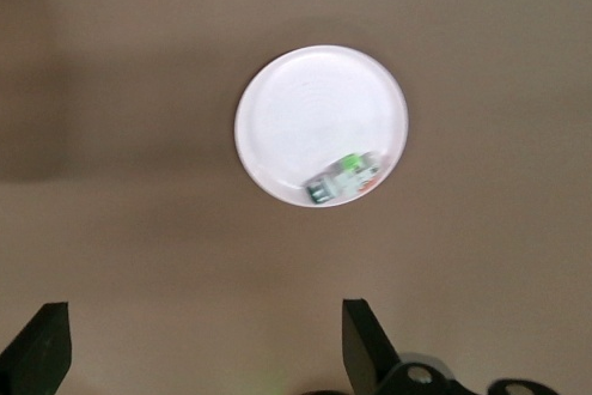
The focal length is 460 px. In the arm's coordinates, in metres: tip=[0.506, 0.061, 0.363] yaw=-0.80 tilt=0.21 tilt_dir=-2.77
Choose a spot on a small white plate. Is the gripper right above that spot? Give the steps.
Small white plate: pixel (323, 103)
Where the gripper would land: (250, 94)
Gap right in the image ≈ 0.079 m
Gap up in the image ≈ -0.013 m
Image right, in the arm's axes = (cos(yaw), sin(yaw)) = (cos(-0.80), sin(-0.80)) = (0.697, -0.717)
Image up, in the arm's axes = (-sin(yaw), cos(yaw)) = (0.717, 0.697)
Move = gap right · image right + gap up · image up = 0.079 · (0.697, -0.717) + (-0.013) · (0.717, 0.697) = (0.046, -0.066) m
Goal = tip + move = (0.506, 0.061) + (0.046, -0.066) = (0.552, -0.005) m
Length of the move = √(0.046² + (-0.066)²) = 0.080 m
Lined up (within 0.02 m)? 0.080 ≥ 0.02, so no
